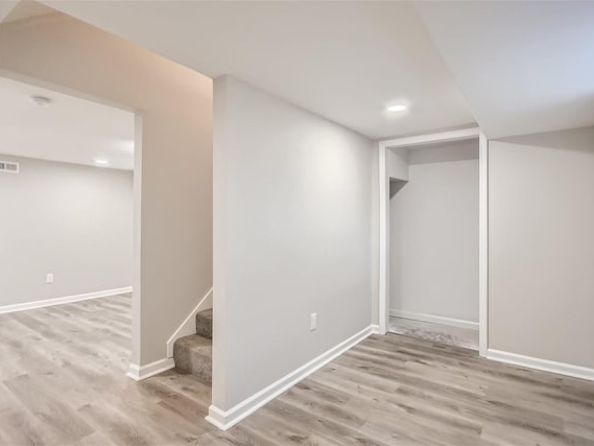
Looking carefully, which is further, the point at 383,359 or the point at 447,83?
the point at 383,359

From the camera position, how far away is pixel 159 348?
2.96 m

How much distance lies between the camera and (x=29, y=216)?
5.26 meters

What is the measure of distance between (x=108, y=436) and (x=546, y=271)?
12.0 ft

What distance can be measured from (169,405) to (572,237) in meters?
3.54

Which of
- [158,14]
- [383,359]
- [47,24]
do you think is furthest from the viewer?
[383,359]

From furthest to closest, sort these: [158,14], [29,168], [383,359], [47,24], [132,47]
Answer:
1. [29,168]
2. [383,359]
3. [132,47]
4. [47,24]
5. [158,14]

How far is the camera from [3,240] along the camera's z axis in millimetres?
5002

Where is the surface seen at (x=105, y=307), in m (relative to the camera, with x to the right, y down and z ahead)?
(-3.01, 1.33, 5.32)

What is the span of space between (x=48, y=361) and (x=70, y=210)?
3356 millimetres

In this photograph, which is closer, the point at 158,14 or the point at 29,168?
the point at 158,14

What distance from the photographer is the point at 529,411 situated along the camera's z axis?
2.44 m

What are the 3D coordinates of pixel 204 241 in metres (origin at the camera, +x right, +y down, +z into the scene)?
(-0.92, 0.19, 3.38)

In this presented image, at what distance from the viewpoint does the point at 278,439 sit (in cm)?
207

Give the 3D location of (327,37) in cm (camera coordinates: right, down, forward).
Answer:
(15, -96, 177)

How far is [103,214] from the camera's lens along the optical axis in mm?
6201

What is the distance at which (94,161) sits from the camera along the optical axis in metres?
5.64

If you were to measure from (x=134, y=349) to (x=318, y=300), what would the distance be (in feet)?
5.39

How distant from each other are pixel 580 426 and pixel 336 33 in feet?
9.31

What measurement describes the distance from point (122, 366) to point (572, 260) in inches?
161

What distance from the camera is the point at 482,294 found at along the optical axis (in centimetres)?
340

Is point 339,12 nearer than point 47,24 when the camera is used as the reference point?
Yes

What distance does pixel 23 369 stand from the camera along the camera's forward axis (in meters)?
3.00
